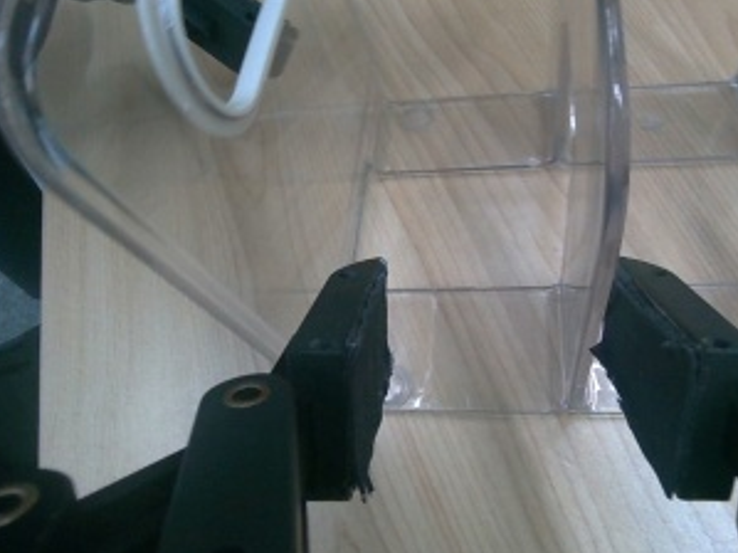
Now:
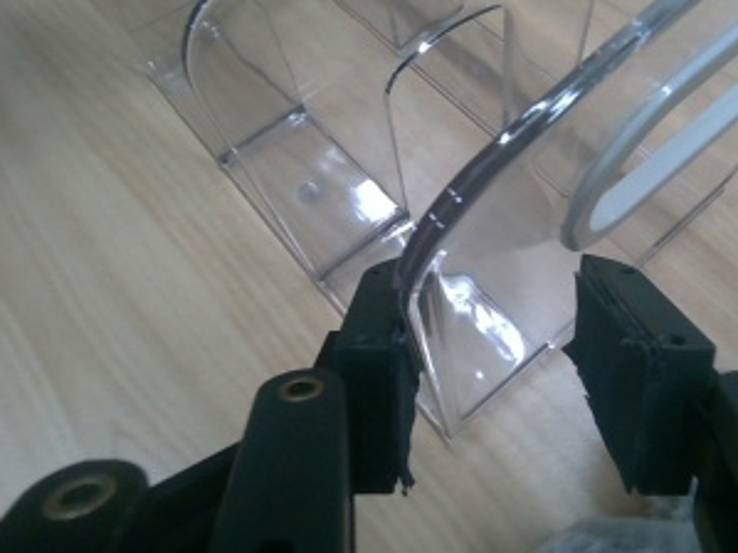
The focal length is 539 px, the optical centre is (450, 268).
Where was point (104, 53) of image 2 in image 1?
[410, 72]
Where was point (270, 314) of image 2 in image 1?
[543, 454]
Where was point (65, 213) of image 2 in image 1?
[337, 244]
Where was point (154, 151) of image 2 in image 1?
[442, 200]
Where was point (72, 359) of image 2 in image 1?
hidden
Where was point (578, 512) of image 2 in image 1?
out of view
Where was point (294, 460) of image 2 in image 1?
on the gripper
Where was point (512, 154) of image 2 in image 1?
moved
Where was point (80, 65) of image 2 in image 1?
[383, 80]
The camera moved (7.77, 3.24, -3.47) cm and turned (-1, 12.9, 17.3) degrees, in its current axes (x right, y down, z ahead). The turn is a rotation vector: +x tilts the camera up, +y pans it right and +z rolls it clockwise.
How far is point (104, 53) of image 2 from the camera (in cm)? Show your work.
Same point in image 1: (410, 72)
Lens distortion: small
Without the rotation = (410, 72) rotated by (1, -12.9, -17.3) degrees = (222, 91)
Disparity in x = 222 − 104 = 118 px
Pixels from centre = 222 − 450 = -228 px
Depth = (focal length × move right − pixels from centre × move ahead) / disparity = (539 × 7.77 − (-228) × (-3.47)) / 118 = (4188.03 − 791.16) / 118 = 3396.87 / 118 = 28.8 cm
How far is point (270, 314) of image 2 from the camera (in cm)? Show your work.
Same point in image 1: (543, 454)
Lens distortion: small
Without the rotation = (543, 454) rotated by (1, -12.9, -17.3) degrees = (470, 422)
Disparity in x = 470 − 270 = 200 px
Pixels from centre = 470 − 450 = 20 px
Depth = (focal length × move right − pixels from centre × move ahead) / disparity = (539 × 7.77 − 20 × (-3.47)) / 200 = (4188.03 − (-69.4)) / 200 = 4257.43 / 200 = 21.3 cm
